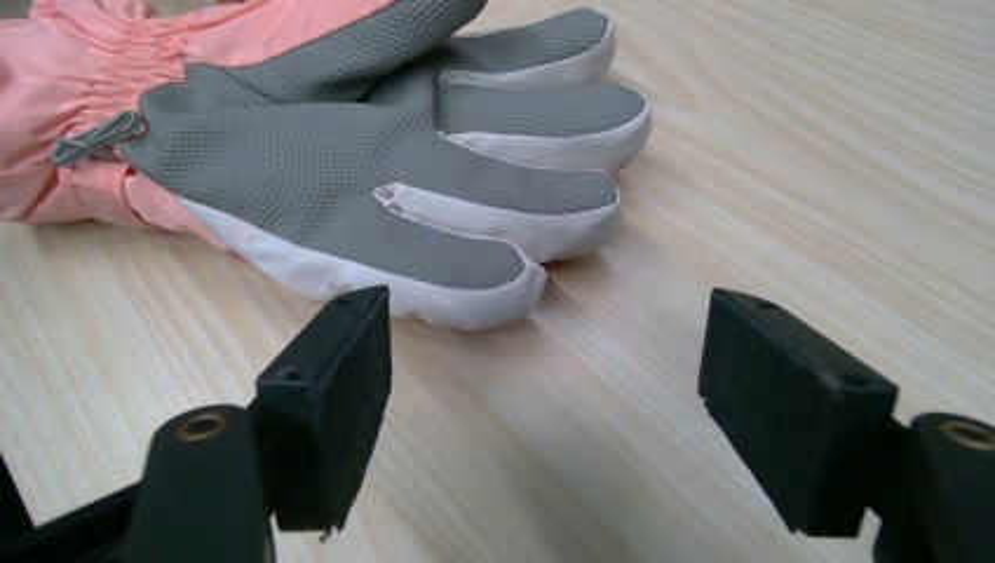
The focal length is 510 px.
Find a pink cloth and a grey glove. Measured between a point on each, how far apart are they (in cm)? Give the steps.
Pink cloth: pixel (92, 52), depth ≈ 15.3 cm
Grey glove: pixel (432, 186), depth ≈ 14.2 cm
Difference in the image plane ≈ 11.3 cm
Depth difference = 15.3 − 14.2 = 1.1 cm
Straight-line distance = √(difference in the image plane² + depth difference²) = √(11.3² + 1.1²) = 11.4 cm
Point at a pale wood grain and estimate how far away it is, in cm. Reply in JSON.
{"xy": [806, 184], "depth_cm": 16.8}
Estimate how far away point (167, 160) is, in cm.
14.0
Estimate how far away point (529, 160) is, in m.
0.15
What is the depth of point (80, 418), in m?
0.15
